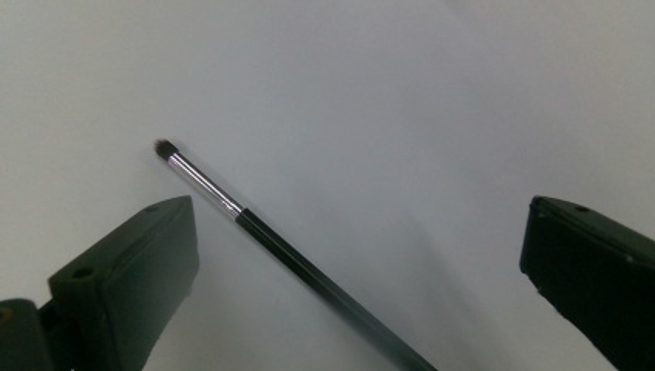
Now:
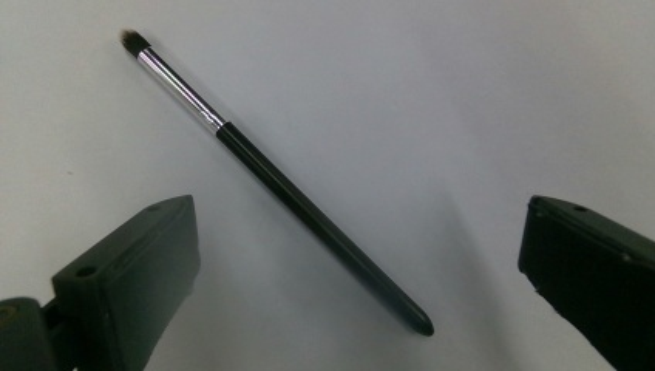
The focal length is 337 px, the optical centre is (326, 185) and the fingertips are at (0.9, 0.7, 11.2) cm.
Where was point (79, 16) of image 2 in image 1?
[121, 131]
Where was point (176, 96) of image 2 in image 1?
[200, 190]
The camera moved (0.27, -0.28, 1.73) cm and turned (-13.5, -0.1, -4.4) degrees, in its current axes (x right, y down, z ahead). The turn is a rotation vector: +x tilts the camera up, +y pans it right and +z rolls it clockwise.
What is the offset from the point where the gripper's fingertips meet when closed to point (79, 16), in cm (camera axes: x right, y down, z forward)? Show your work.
Same point in image 1: (121, 131)
Lens distortion: small
Corrected for the turn = (121, 131) rotated by (13.5, 0.1, 4.4) degrees = (115, 28)
Shift in x = 115 − 79 = 36 px
Pixels from centre = 115 − 326 = -211 px
Depth = (focal length × move right − pixels from centre × move ahead) / shift = (337 × 0.27 − (-211) × 1.73) / 36 = (90.99 − (-365.03)) / 36 = 456.02 / 36 = 12.7 cm
Right of the camera = (x − centre x) × depth / focal length = (79 − 326) × 12.7 / 337 = -9.3 cm
Down from the camera = (y − centre y) × depth / focal length = (16 − 185) × 12.7 / 337 = -6.4 cm
Offset = (right, down, depth) − fingertips = (-9.3, -6.4, 12.7) − (0.9, 0.7, 11.2) = (-10.2, -7.1, 1.5) cm
Between the fingers? no
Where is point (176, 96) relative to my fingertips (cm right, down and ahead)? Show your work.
Same point in image 1: (200, 190)
Lens distortion: small
Corrected for the turn = (200, 190) rotated by (13.5, 0.1, 4.4) degrees = (200, 99)
Shift in x = 200 − 176 = 24 px
Pixels from centre = 200 − 326 = -126 px
Depth = (focal length × move right − pixels from centre × move ahead) / shift = (337 × 0.27 − (-126) × 1.73) / 24 = (90.99 − (-217.98)) / 24 = 308.97 / 24 = 12.9 cm
Right of the camera = (x − centre x) × depth / focal length = (176 − 326) × 12.9 / 337 = -5.7 cm
Down from the camera = (y − centre y) × depth / focal length = (96 − 185) × 12.9 / 337 = -3.4 cm
Offset = (right, down, depth) − fingertips = (-5.7, -3.4, 12.9) − (0.9, 0.7, 11.2) = (-6.6, -4.1, 1.7) cm
Between the fingers? no
